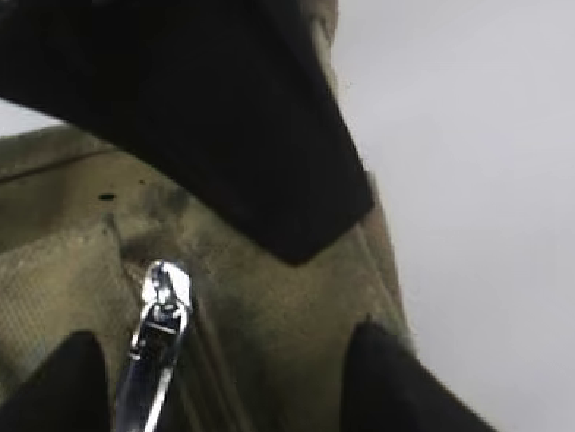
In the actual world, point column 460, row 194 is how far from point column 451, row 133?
3.2 cm

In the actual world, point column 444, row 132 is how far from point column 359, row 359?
27.7 cm

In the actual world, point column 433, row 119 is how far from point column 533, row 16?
8.1 cm

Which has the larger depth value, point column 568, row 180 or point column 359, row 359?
point column 568, row 180

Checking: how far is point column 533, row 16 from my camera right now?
39.4 cm

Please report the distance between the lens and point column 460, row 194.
36.3 cm

